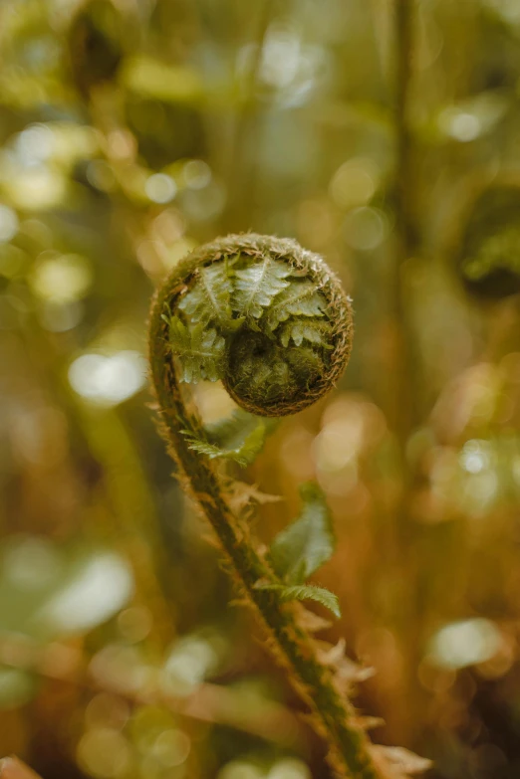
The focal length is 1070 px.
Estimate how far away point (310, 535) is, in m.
0.200
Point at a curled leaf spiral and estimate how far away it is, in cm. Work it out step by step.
Position in the image: (258, 321)
Edges: (172, 274), (342, 369)
Size in the image = sqrt((342 - 172)^2 + (369 - 274)^2) = 195 px
Physical size ≈ 3.2 cm
Distance from the camera = focal length * physical size / size in the image = 1070 * 3.2 / 195 = 17.6 cm
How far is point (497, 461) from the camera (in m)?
0.247
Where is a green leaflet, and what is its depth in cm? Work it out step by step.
Position in the image: (304, 539)
Edges: (288, 583), (322, 491)
Size in the image = sqrt((322 - 288)^2 + (583 - 491)^2) = 98 px
Physical size ≈ 1.8 cm
Distance from the camera = focal length * physical size / size in the image = 1070 * 1.8 / 98 = 19.7 cm
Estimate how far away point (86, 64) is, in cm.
25.3
